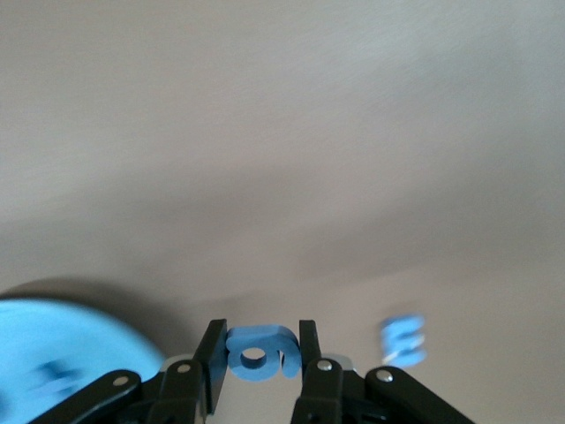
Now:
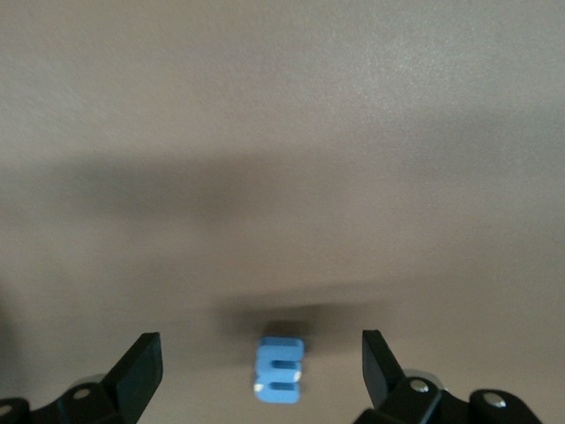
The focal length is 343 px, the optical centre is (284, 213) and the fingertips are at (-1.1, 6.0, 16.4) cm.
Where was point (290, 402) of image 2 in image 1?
[419, 361]
